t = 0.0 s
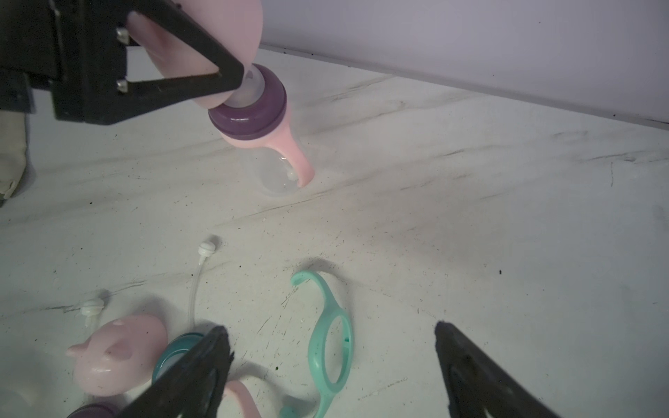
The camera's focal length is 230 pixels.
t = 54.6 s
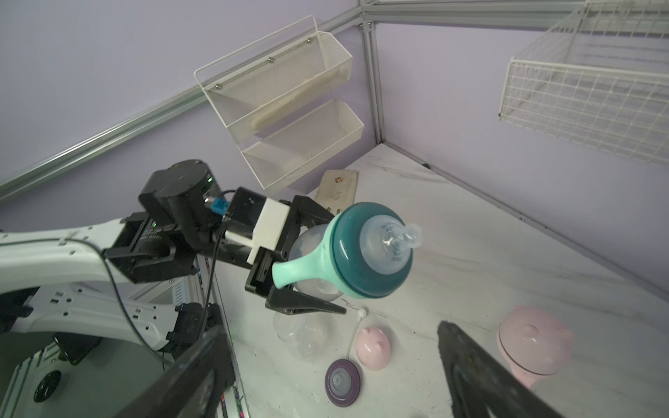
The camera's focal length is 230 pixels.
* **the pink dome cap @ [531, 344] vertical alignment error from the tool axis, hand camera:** 0.173 metres down
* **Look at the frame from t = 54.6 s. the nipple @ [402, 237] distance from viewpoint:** 0.156 metres
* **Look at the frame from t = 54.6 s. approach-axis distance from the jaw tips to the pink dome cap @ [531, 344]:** 0.117 metres
